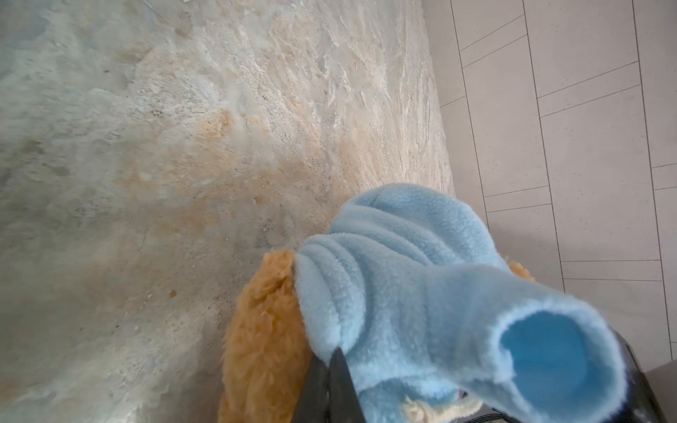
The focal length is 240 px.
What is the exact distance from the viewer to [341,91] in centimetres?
29.4

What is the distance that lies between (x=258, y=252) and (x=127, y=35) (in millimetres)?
155

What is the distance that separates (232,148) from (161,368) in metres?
0.146

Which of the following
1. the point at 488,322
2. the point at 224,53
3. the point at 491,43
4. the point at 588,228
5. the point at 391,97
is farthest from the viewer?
the point at 491,43

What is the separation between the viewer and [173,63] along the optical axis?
0.535 feet

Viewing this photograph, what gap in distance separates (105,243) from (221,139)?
0.096 m

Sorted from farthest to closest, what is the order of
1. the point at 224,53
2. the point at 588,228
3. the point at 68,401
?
the point at 588,228 → the point at 224,53 → the point at 68,401

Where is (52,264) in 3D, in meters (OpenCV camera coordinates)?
(-0.134, 0.017, 0.116)

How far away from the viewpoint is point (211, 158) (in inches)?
6.87

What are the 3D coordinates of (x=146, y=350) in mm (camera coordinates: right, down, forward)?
(-104, 68, 138)

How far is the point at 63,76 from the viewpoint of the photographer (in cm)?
12.5

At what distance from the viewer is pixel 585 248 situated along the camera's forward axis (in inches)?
19.81

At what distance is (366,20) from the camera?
0.356 metres

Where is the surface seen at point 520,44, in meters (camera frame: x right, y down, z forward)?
(0.410, -0.355, 0.499)

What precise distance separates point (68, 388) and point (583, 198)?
0.766 meters

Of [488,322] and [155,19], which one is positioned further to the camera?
[155,19]

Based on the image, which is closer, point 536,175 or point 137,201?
point 137,201

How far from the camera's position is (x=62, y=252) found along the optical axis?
11.8 centimetres

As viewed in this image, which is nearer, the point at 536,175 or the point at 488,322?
the point at 488,322

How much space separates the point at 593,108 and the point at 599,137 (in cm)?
5.3

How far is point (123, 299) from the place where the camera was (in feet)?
0.436

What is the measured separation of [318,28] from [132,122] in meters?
0.232

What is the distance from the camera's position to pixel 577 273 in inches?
20.44
